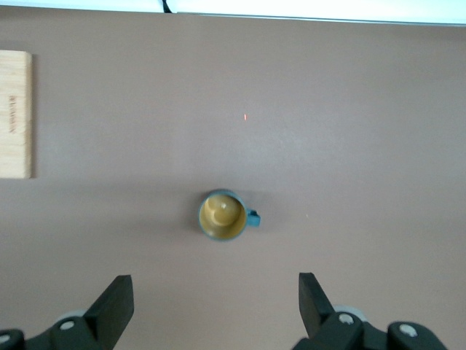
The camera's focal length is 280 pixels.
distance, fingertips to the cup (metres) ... 0.390
